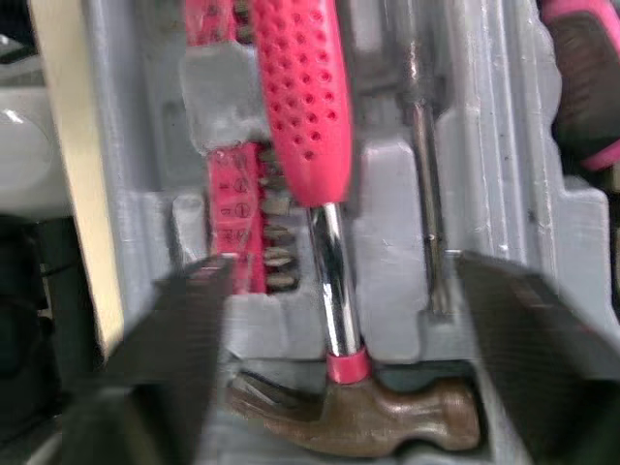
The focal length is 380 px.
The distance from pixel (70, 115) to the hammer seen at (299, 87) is 0.112 meters.
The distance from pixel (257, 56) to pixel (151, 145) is 0.052 meters.
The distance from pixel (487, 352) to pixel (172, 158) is 0.116 meters.
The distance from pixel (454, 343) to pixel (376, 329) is 0.023 meters.
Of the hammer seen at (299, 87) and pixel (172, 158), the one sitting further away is pixel (172, 158).
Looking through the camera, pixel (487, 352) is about 0.088 meters away.
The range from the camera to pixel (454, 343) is 0.108 meters.
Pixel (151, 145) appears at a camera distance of 0.135 meters.
